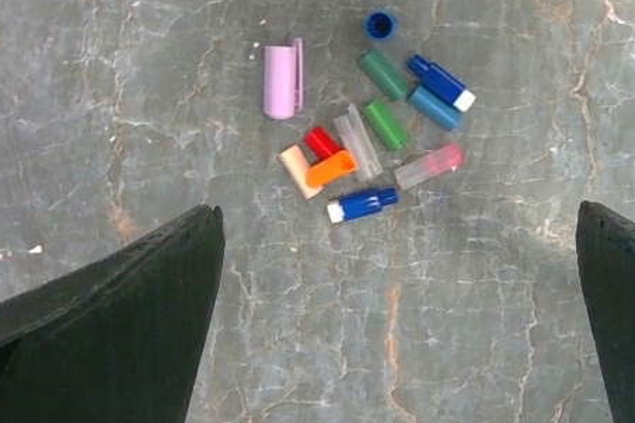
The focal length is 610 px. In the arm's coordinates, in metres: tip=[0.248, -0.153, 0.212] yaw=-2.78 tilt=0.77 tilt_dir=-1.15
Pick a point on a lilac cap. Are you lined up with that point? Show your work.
Lilac cap: pixel (282, 79)
Spot straight below the gripper: (420, 134)
Gap right in the image ≈ -0.073 m
Gap up in the image ≈ 0.032 m
Image right, in the arm's axes = (cos(yaw), sin(yaw)) = (cos(-2.78), sin(-2.78)) = (-0.935, -0.354)
Image up, in the arm's axes = (-sin(yaw), cos(yaw)) = (0.354, -0.935)
Move = gap right * image right + gap up * image up = -0.073 * (-0.935, -0.354) + 0.032 * (0.354, -0.935) = (0.080, -0.004) m
New position = tip + move = (0.248, -0.153) + (0.080, -0.004) = (0.328, -0.157) m
Distance to move = sqrt(0.080^2 + (-0.004)^2) = 0.080 m
Lined up (within 0.02 m)? 0.080 >= 0.02, so no
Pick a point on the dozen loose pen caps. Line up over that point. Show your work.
Dozen loose pen caps: pixel (387, 126)
Spot straight below the gripper: (420, 134)
Gap right in the image ≈ -0.018 m
Gap up in the image ≈ 0.004 m
Image right, in the arm's axes = (cos(yaw), sin(yaw)) = (cos(-2.78), sin(-2.78)) = (-0.935, -0.354)
Image up, in the arm's axes = (-sin(yaw), cos(yaw)) = (0.354, -0.935)
Move = gap right * image right + gap up * image up = -0.018 * (-0.935, -0.354) + 0.004 * (0.354, -0.935) = (0.018, 0.003) m
New position = tip + move = (0.248, -0.153) + (0.018, 0.003) = (0.266, -0.150) m
Distance to move = sqrt(0.018^2 + 0.003^2) = 0.018 m
Lined up already (within 0.02 m)? 0.018 < 0.02, so yes
